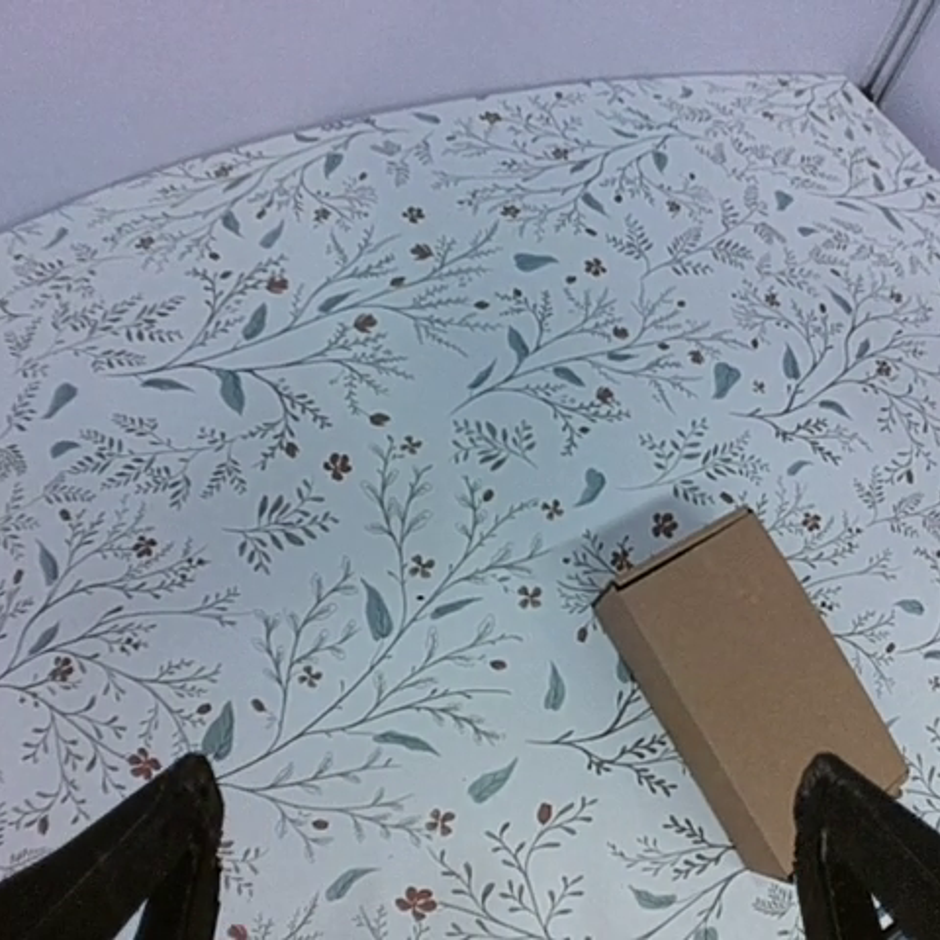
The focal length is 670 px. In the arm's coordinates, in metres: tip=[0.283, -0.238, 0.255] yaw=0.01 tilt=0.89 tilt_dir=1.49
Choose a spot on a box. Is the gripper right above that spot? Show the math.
Box: pixel (745, 676)
Spot straight below the gripper: (452, 772)
Gap right in the picture ≈ 0.142 m
Gap up in the picture ≈ 0.044 m
Picture right, in the arm's axes = (cos(yaw), sin(yaw)) = (cos(0.01), sin(0.01)) = (1.000, 0.010)
Picture up, in the arm's axes = (-sin(yaw), cos(yaw)) = (-0.010, 1.000)
Move = gap right × picture right + gap up × picture up = 0.142 × (1.000, 0.010) + 0.044 × (-0.010, 1.000) = (0.142, 0.045) m
New position = tip + move = (0.283, -0.238) + (0.142, 0.045) = (0.425, -0.193) m
Length of the move = √(0.142² + 0.045²) = 0.149 m
Lined up (within 0.02 m)? 0.149 ≥ 0.02, so no
